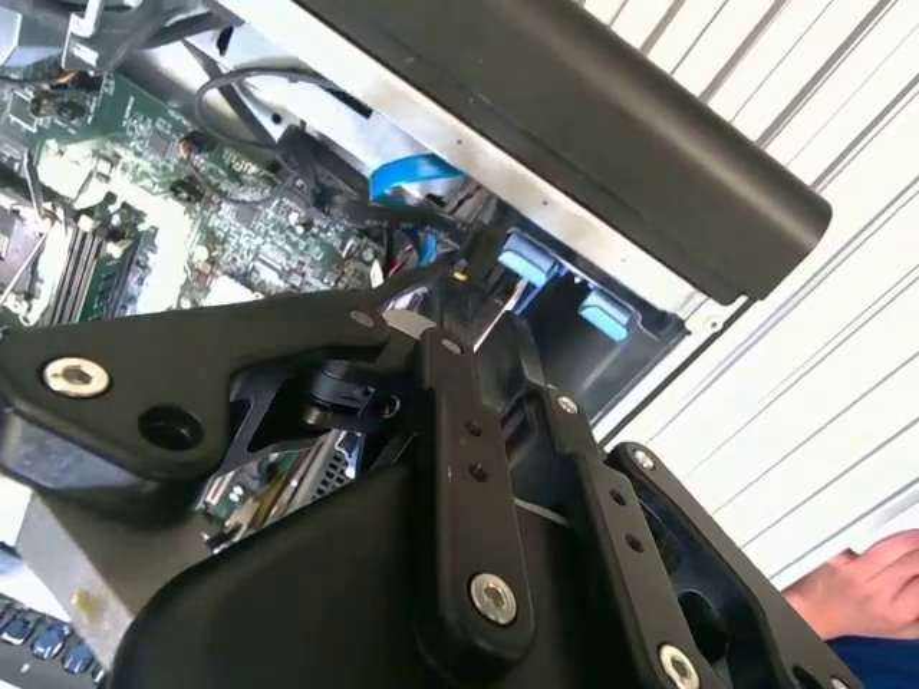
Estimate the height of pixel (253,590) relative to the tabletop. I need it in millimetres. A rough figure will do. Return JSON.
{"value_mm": 282}

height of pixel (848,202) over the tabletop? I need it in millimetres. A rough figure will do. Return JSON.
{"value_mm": 0}

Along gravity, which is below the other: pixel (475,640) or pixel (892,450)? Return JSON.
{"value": "pixel (892,450)"}

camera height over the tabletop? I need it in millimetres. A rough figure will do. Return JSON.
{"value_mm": 319}

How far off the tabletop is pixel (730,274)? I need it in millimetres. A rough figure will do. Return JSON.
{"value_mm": 163}

